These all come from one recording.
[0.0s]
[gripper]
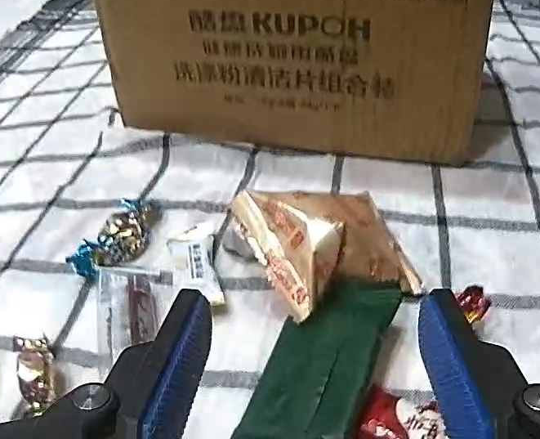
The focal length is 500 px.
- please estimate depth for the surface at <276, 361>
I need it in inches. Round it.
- About 8 inches
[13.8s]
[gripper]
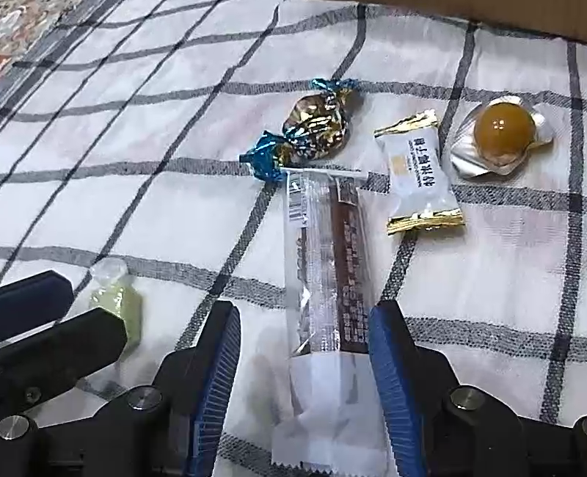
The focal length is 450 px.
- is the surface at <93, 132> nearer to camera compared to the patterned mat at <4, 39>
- Yes
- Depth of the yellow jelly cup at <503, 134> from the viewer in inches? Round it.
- About 6 inches
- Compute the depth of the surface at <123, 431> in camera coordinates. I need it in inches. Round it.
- About 3 inches
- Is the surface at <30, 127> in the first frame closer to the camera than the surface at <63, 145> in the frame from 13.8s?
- No
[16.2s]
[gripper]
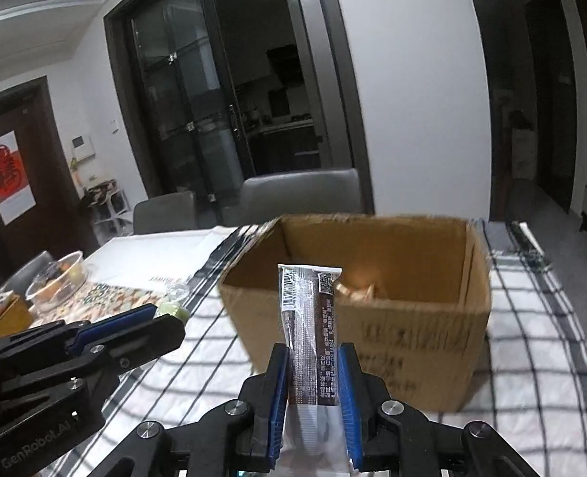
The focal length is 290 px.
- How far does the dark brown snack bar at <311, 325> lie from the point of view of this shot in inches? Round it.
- About 5 inches
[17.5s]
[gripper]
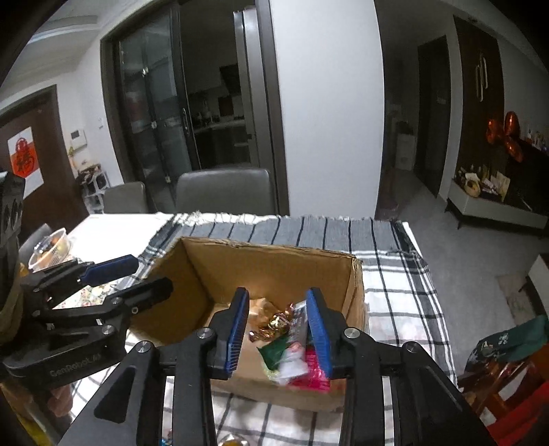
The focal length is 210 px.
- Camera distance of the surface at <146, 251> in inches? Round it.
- About 20 inches
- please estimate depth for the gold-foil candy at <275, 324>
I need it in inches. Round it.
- About 11 inches
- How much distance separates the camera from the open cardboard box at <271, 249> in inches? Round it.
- About 9 inches
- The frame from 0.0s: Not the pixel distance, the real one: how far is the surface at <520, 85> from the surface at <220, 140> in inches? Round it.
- About 10 inches
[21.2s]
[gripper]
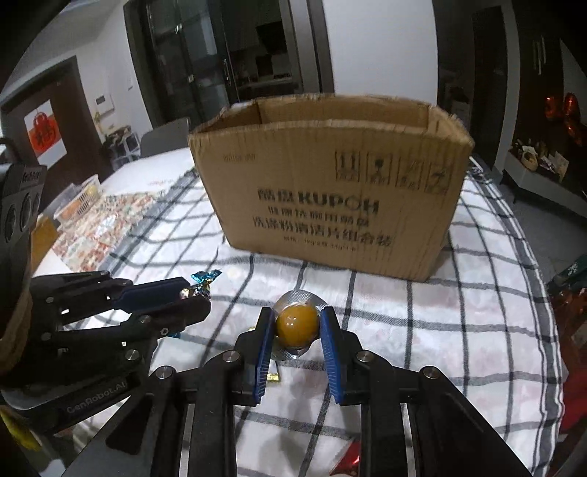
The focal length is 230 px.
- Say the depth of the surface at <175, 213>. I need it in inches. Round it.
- About 15 inches
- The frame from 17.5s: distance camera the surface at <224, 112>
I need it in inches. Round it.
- About 124 inches
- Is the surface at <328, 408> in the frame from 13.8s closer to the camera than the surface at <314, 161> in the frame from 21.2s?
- Yes
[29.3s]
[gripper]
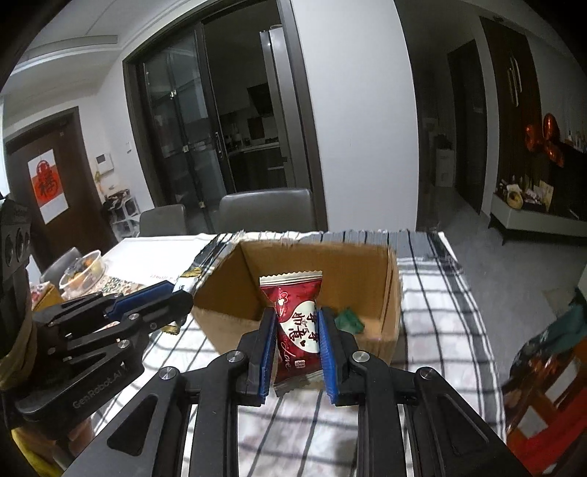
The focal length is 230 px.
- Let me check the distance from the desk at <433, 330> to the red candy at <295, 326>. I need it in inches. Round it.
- About 12 inches
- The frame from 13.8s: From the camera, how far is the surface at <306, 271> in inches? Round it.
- About 5 inches
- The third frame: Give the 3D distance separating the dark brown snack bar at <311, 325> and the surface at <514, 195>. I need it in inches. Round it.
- About 119 inches
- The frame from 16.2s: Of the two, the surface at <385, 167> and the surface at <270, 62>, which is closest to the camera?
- The surface at <385, 167>
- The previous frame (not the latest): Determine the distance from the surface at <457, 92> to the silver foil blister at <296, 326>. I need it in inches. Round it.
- About 142 inches
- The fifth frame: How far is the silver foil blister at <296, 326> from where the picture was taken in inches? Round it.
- About 4 inches
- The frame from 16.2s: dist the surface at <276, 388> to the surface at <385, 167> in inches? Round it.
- About 54 inches
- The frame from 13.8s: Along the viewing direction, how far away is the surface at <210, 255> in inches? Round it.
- About 7 inches
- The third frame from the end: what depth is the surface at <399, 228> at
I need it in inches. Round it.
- About 19 inches
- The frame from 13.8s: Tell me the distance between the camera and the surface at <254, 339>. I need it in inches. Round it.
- About 6 inches
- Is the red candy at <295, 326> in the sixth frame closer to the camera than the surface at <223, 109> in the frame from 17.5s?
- Yes
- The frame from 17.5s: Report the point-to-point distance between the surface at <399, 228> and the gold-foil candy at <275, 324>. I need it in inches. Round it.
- About 16 inches
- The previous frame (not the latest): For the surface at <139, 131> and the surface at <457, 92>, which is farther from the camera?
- The surface at <457, 92>
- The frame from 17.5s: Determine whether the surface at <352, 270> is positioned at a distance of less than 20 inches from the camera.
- Yes
